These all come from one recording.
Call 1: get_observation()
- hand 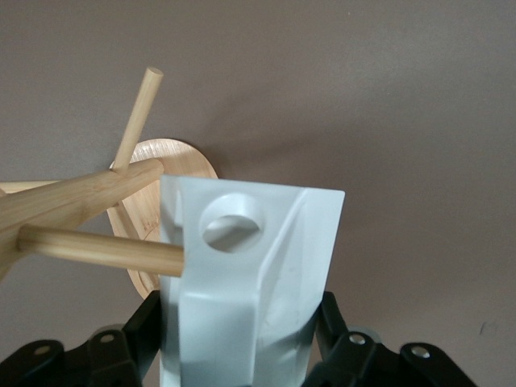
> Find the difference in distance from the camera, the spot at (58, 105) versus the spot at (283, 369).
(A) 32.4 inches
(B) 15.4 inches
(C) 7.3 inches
(C) 7.3 inches
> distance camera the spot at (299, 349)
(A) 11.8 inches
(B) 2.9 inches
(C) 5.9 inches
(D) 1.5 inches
(C) 5.9 inches
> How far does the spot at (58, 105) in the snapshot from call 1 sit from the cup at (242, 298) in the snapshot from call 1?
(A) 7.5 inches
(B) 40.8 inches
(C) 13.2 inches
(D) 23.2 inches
(C) 13.2 inches
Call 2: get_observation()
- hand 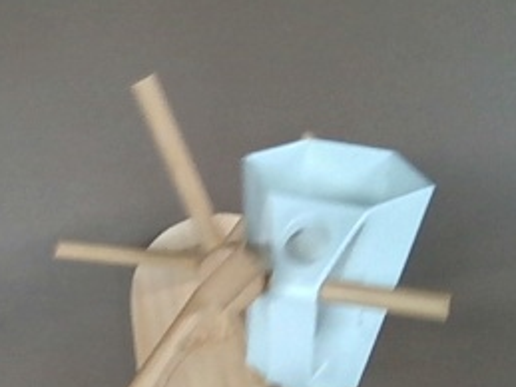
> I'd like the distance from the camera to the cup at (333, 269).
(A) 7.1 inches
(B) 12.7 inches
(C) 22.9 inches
(B) 12.7 inches
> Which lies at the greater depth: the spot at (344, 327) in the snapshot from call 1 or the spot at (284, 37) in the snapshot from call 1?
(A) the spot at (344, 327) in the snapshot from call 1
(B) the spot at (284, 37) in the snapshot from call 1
(B) the spot at (284, 37) in the snapshot from call 1
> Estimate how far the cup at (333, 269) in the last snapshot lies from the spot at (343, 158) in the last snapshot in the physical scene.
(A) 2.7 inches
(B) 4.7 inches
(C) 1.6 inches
(A) 2.7 inches
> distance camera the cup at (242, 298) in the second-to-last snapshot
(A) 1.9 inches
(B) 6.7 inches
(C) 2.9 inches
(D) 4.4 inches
(D) 4.4 inches
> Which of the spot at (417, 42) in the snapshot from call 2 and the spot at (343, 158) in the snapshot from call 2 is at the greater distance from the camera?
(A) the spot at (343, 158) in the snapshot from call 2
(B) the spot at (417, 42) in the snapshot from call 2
(B) the spot at (417, 42) in the snapshot from call 2
